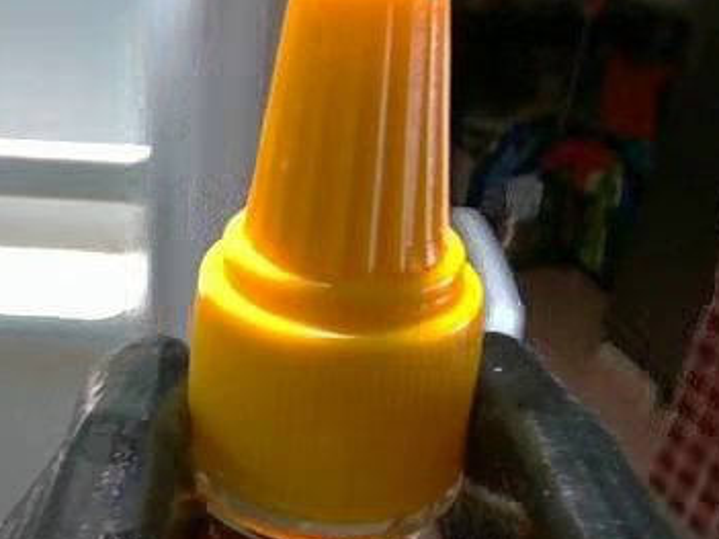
<question>Distance of the point at 269,298 from camera < 3 centimetres?
A: Yes B: No</question>
<answer>B</answer>
<question>Compute the norm of the vector from the point at 189,142 to the point at 269,298.
A: 9.4 centimetres B: 35.5 centimetres C: 18.2 centimetres D: 4.8 centimetres</question>
<answer>C</answer>
<question>From the camera, how far is the point at 429,285?
A: 4.3 centimetres B: 7.3 centimetres C: 1.6 centimetres D: 2.6 centimetres</question>
<answer>B</answer>
<question>depth of the point at 189,142
A: 24.4 centimetres B: 41.4 centimetres</question>
<answer>A</answer>
<question>What depth does the camera see the point at 396,525 at?
A: 7.9 centimetres B: 15.3 centimetres</question>
<answer>A</answer>
<question>camera to the point at 269,515 distance pls
A: 14.8 centimetres B: 7.7 centimetres</question>
<answer>B</answer>
